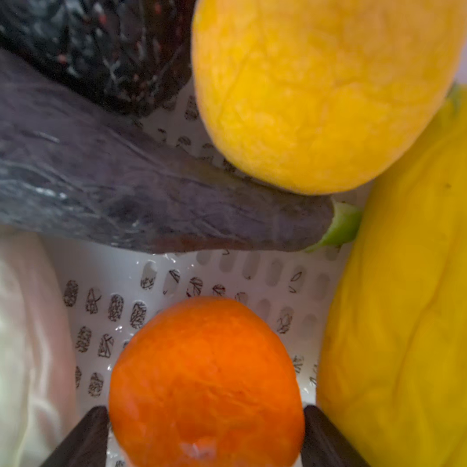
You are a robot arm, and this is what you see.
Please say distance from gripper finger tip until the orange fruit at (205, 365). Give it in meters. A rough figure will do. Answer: Around 0.03 meters, I'd say.
